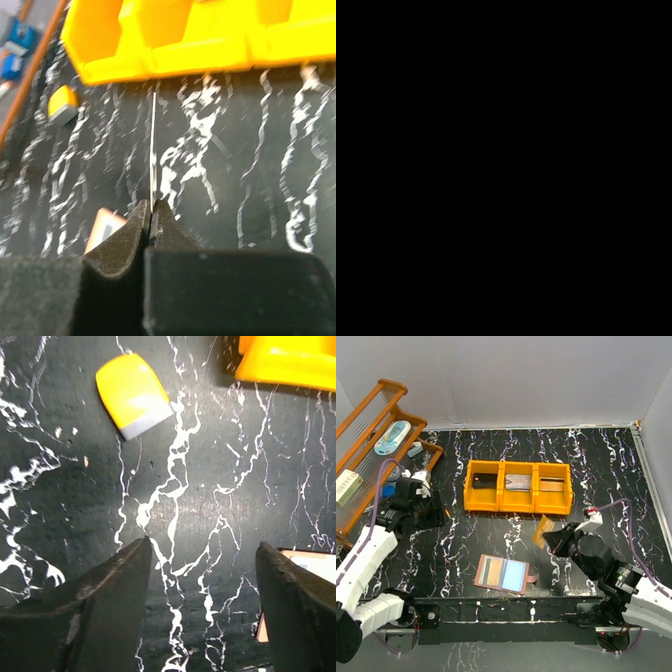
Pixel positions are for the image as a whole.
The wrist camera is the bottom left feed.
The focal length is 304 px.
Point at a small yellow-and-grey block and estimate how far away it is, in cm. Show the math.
Position in the image: (133, 395)
Edges: (112, 359), (151, 427)
Span in the image = √((151 − 112)² + (427 − 359)²) = 78 px
Actual span ≈ 5.3 cm
Depth = focal length × actual span ÷ span in the image = 304 × 5.3 ÷ 78 = 20.7 cm
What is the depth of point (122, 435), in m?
0.24
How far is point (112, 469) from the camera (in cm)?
24.5
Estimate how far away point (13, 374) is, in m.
0.21
